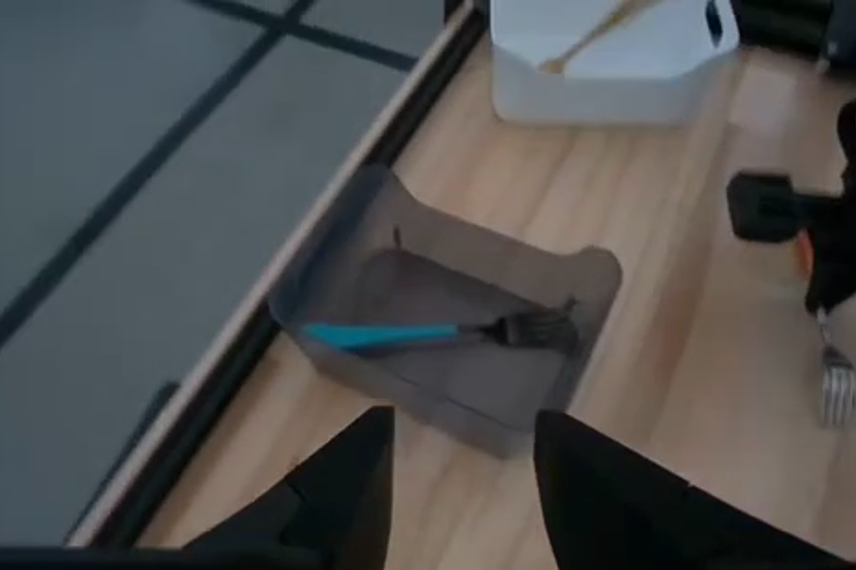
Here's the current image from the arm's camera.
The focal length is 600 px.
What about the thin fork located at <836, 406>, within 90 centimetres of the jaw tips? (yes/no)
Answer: Yes.
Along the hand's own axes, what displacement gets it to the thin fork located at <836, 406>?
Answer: Right 27.6 centimetres / down 12.9 centimetres / forward 27.2 centimetres.
